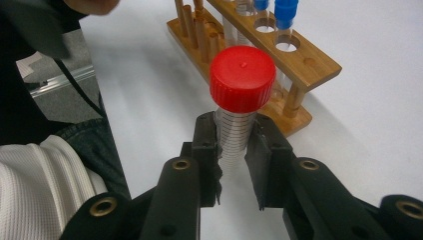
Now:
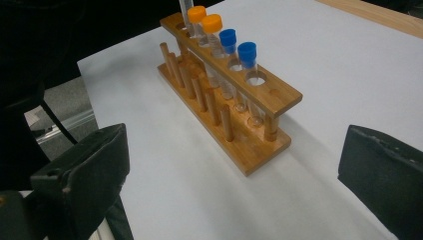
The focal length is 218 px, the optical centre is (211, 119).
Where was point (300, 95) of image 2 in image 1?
[340, 68]
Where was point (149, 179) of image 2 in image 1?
[152, 145]
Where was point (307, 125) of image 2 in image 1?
[329, 104]
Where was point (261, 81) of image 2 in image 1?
[293, 48]
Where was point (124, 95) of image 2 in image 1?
[127, 51]
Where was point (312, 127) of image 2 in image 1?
[335, 107]
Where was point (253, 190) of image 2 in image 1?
hidden
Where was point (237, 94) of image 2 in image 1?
hidden
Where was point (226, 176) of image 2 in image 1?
hidden
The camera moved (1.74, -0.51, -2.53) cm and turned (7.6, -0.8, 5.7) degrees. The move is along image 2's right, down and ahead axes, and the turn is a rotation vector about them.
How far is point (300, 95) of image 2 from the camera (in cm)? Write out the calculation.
Same point in image 1: (340, 68)
Lens distortion: small
Corrected for the turn = (340, 68) rotated by (-7.6, 0.8, -5.7) degrees = (337, 85)
Shift in x = 337 - 300 = 37 px
Pixels from centre = 337 - 211 = 126 px
Depth = (focal length * move right - pixels from centre * move ahead) / shift = (218 * 1.74 - 126 * (-2.53)) / 37 = (379.32 - (-318.78)) / 37 = 698.1 / 37 = 18.9 cm
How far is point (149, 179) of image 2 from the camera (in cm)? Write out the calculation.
Same point in image 1: (152, 145)
Lens distortion: small
Corrected for the turn = (152, 145) rotated by (-7.6, 0.8, -5.7) degrees = (158, 181)
Shift in x = 158 - 149 = 9 px, too small to triangulate
Estimated depth ≈ 25.7 cm
